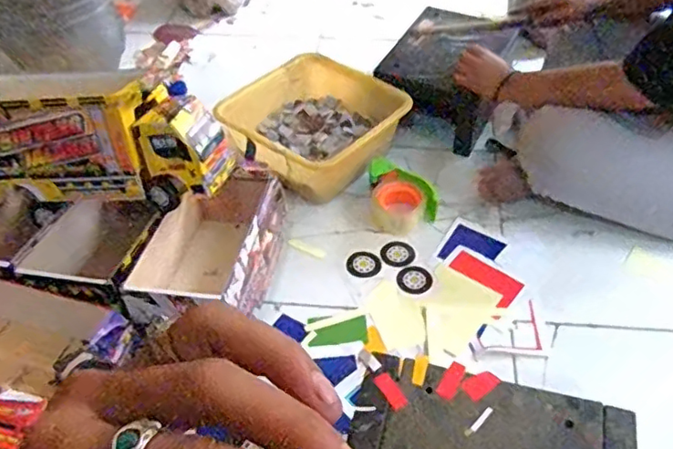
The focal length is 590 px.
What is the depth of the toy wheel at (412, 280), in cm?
96.7
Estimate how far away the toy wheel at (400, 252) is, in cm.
100.6
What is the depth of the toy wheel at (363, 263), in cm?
98.6
